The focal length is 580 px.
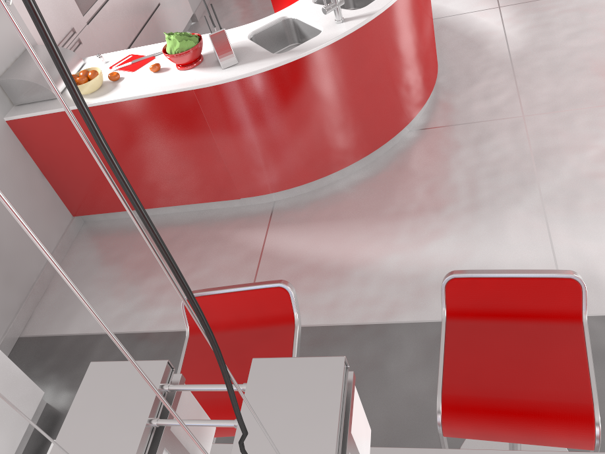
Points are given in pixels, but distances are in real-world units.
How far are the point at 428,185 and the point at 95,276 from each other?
2.04 metres

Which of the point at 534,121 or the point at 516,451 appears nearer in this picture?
the point at 516,451

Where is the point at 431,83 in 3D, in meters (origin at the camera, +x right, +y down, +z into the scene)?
(0.84, -0.93, 3.80)

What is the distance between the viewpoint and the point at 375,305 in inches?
111

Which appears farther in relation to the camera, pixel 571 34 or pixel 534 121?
pixel 571 34

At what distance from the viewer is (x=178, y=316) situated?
3101 millimetres

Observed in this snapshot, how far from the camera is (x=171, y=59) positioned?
10.3 ft

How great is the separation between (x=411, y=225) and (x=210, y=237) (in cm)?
119

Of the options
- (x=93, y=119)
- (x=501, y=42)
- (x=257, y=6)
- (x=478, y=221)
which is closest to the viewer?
(x=93, y=119)

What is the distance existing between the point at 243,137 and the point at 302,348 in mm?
1209

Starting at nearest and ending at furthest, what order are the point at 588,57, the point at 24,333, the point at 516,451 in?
the point at 516,451 → the point at 24,333 → the point at 588,57

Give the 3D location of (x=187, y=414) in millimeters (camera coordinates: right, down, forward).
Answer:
(-134, 217, 677)

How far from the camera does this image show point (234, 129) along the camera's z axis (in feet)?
10.5

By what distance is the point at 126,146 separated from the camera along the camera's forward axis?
11.1 ft

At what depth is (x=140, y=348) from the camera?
118 inches

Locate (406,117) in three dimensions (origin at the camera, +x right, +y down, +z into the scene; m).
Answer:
(0.64, -0.68, 3.61)

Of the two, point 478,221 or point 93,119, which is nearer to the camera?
point 93,119

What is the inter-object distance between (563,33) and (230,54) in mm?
2482

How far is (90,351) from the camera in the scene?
3.08 meters

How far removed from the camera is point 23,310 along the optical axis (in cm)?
335

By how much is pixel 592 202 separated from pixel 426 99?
1.26 metres

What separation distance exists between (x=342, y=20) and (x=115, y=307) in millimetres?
2007

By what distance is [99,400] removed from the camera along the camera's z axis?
0.63 metres
